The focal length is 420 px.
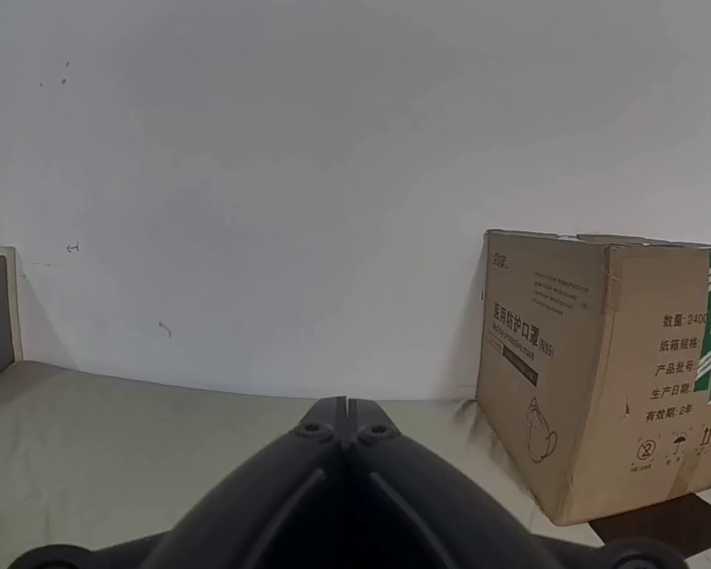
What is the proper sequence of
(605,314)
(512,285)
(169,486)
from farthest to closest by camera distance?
(512,285)
(169,486)
(605,314)

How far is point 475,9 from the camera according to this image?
3.429ft

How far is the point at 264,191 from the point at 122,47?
2.205ft

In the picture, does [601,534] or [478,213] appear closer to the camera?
[601,534]

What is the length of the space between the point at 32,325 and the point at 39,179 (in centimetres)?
49.2

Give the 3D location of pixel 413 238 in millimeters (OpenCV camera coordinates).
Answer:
(159, -125, 1155)

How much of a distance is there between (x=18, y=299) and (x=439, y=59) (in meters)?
1.569

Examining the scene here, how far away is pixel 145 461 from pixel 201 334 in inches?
18.62

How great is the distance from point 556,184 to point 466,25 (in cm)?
54.0

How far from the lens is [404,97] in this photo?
109.0cm

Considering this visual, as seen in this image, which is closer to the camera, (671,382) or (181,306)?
(671,382)

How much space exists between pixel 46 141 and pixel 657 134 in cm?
201.3

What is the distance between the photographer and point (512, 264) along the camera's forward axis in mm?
963

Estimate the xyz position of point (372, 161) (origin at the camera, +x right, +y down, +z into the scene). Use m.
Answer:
(0.047, -0.335, 1.118)

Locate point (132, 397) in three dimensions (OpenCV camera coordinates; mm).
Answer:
(-608, 329, 1050)

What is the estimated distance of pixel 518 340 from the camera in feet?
2.988

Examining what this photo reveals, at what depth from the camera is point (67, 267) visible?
44.93 inches

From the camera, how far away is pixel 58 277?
114.5 cm

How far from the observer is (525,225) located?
1.155 m

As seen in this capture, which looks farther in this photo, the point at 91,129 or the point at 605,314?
the point at 91,129

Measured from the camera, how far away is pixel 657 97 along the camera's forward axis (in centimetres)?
109.0

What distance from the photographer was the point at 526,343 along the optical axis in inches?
34.20

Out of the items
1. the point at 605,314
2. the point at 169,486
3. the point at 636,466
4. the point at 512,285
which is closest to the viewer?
the point at 605,314
